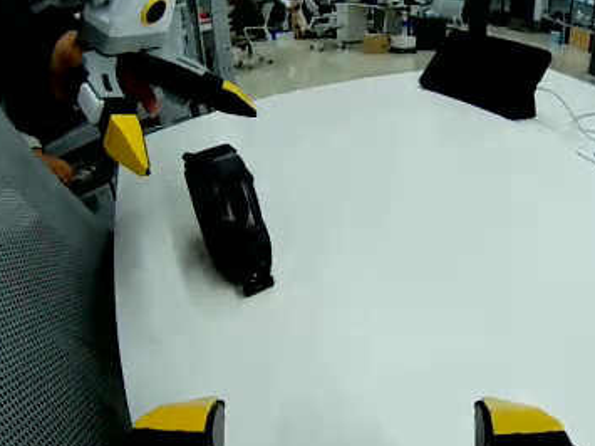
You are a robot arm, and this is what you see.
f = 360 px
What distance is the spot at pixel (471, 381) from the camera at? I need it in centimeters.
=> 17.7 cm.
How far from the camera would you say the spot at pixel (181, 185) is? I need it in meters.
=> 0.400 m.
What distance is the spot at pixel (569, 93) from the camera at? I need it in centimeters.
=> 63.3 cm.
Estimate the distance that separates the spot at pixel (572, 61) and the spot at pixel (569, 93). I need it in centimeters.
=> 506.6 cm.
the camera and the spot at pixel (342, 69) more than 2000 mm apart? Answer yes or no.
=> Yes.
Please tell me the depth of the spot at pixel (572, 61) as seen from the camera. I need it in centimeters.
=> 373.8 cm.
